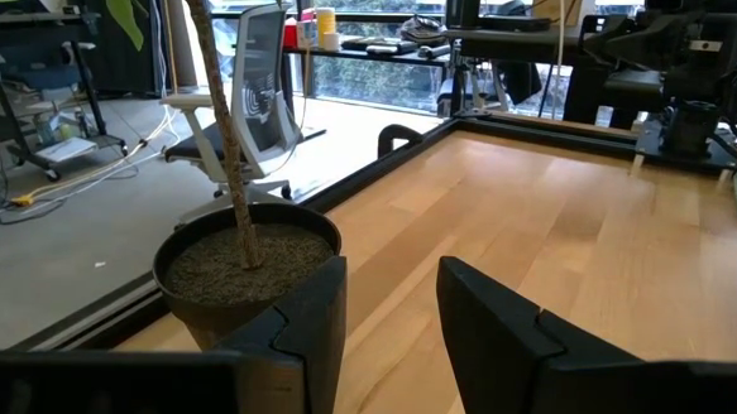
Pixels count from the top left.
Which one is more in the foreground, point x=196, y=77 or point x=115, y=316?
point x=115, y=316
Okay, point x=259, y=164 versus point x=501, y=140: which one's closer to the camera?
point x=501, y=140
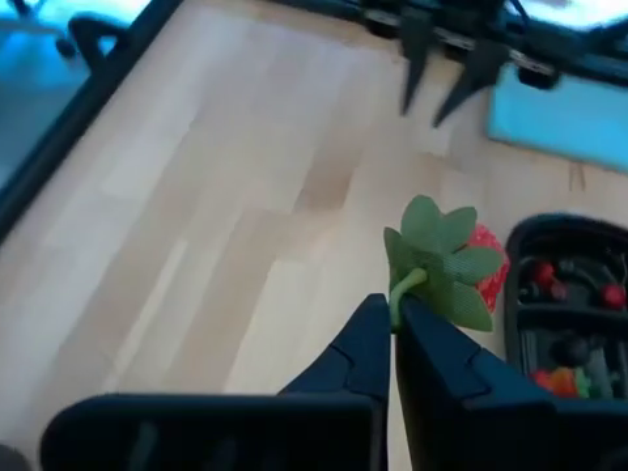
Which one is more in the foreground, point x=161, y=166 or point x=601, y=391?
point x=601, y=391
Okay, point x=374, y=30 versus point x=397, y=353: which one's closer to the camera?
point x=397, y=353
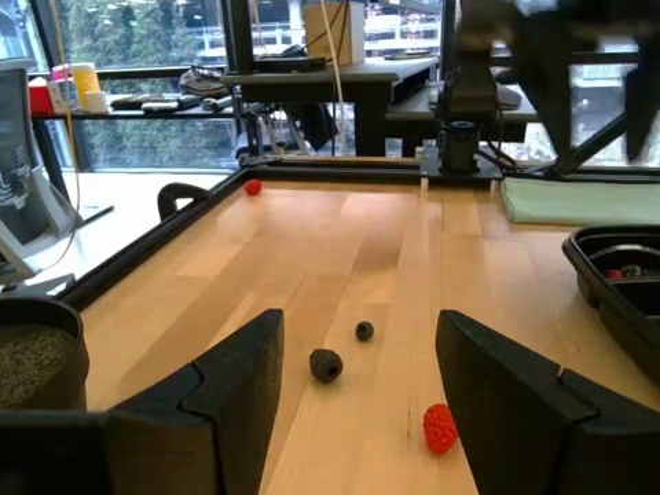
Which one is more in the foreground, point x=655, y=230 or point x=591, y=366?
point x=591, y=366
Okay, point x=241, y=222 versus point x=597, y=239: which one's closer to the camera?
point x=597, y=239
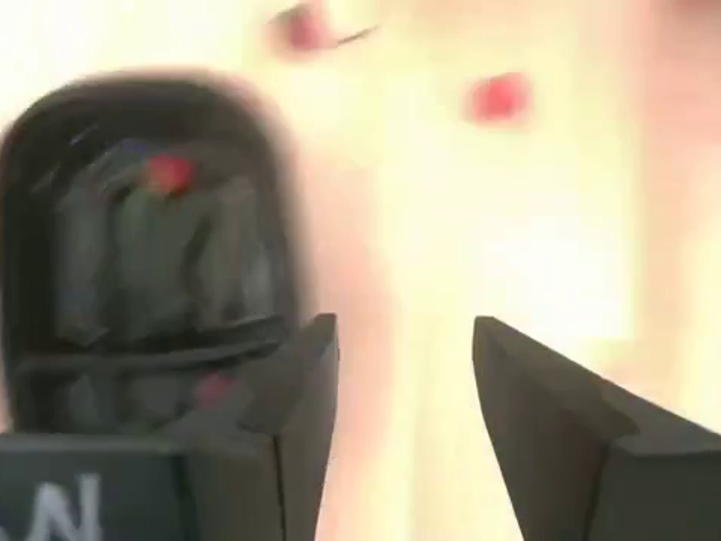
Okay, point x=144, y=175 versus point x=271, y=415: which one's closer to the camera?
point x=271, y=415
